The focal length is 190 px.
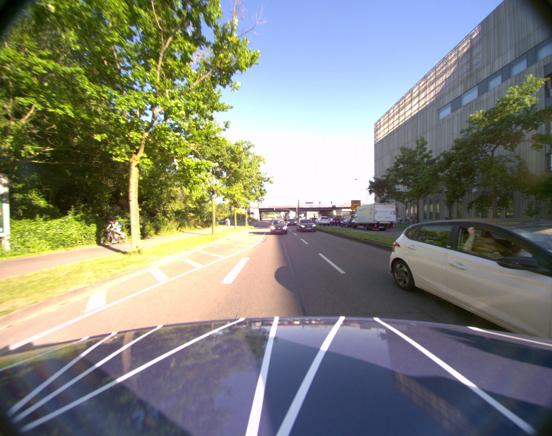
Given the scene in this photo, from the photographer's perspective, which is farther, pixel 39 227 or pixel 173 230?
pixel 173 230

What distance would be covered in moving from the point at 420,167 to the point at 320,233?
20.4 metres

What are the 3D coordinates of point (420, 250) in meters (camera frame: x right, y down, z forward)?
(2.86, 0.61, 3.88)

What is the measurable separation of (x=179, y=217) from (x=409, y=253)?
24.6 metres

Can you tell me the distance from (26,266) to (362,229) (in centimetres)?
2666

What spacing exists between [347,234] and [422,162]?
18123mm

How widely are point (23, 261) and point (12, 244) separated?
2718mm

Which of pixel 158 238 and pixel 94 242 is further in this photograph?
pixel 158 238

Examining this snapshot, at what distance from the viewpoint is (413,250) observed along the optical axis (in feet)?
12.6

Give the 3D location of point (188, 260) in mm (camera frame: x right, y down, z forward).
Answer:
(-3774, 1715, 8233)

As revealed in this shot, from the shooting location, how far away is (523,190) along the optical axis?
1903 cm

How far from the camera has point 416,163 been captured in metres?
28.5

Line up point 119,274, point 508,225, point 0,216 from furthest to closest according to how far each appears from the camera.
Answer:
point 508,225 → point 0,216 → point 119,274

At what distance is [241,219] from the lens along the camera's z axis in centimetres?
6977

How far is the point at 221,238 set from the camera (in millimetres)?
15722

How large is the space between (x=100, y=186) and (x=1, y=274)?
27.6 feet

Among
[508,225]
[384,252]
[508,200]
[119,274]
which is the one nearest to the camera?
[384,252]

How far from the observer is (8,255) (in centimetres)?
880

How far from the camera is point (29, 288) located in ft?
15.8

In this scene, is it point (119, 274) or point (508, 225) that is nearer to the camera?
point (119, 274)

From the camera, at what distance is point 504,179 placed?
1535cm

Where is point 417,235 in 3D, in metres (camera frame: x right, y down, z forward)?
(2.83, 0.31, 3.89)

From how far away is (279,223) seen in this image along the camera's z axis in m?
20.8
